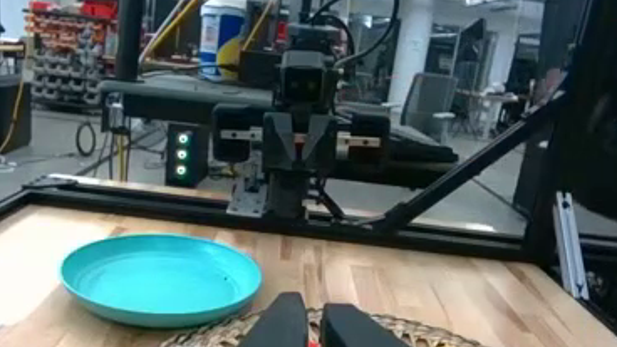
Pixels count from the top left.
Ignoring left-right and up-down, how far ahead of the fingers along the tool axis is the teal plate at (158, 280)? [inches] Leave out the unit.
13.0

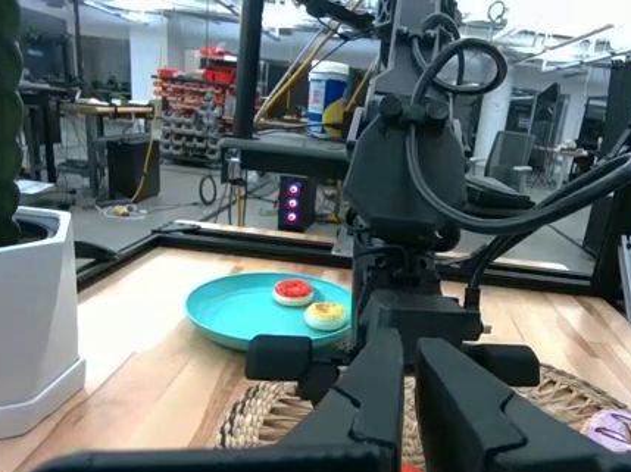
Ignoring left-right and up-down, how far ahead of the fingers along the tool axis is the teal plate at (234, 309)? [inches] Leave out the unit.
12.6

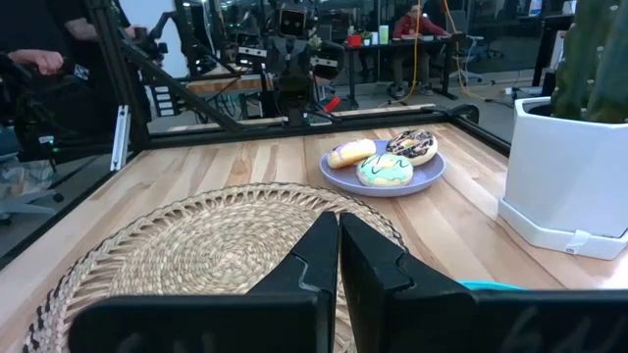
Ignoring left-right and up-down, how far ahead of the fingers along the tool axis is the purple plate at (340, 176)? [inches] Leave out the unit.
15.0

